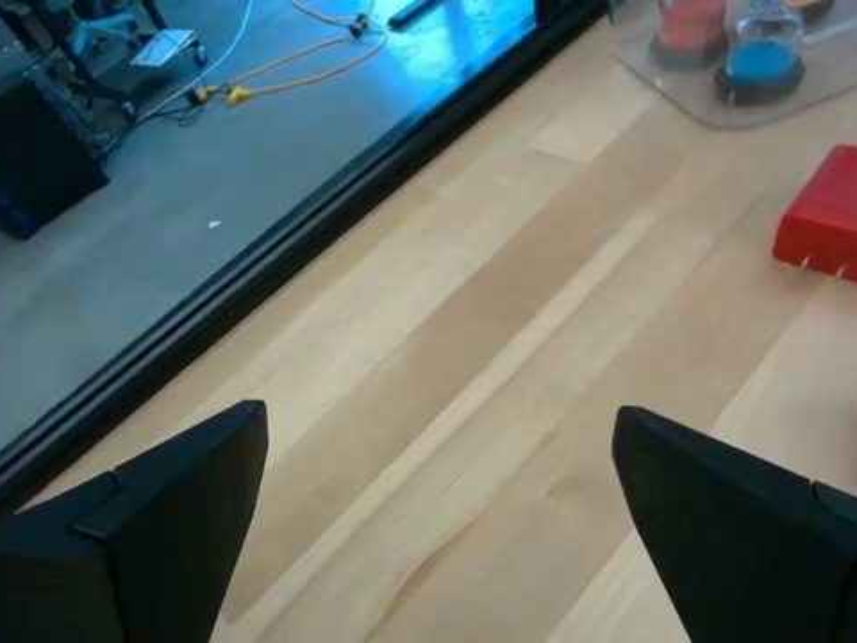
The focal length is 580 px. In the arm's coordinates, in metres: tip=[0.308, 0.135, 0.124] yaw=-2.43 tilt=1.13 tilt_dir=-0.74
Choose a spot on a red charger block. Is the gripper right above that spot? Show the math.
Red charger block: pixel (856, 215)
Where the gripper would land: (510, 636)
Gap right in the image ≈ 0.171 m
Gap up in the image ≈ 0.138 m
Image right, in the arm's axes = (cos(yaw), sin(yaw)) = (cos(-2.43), sin(-2.43)) = (-0.757, -0.653)
Image up, in the arm's axes = (-sin(yaw), cos(yaw)) = (0.653, -0.757)
Move = gap right * image right + gap up * image up = 0.171 * (-0.757, -0.653) + 0.138 * (0.653, -0.757) = (-0.039, -0.216) m
Goal = tip + move = (0.308, 0.135) + (-0.039, -0.216) = (0.269, -0.081) m
Distance to move = sqrt((-0.039)^2 + (-0.216)^2) = 0.219 m
Lined up (within 0.02 m)? 0.219 >= 0.02, so no
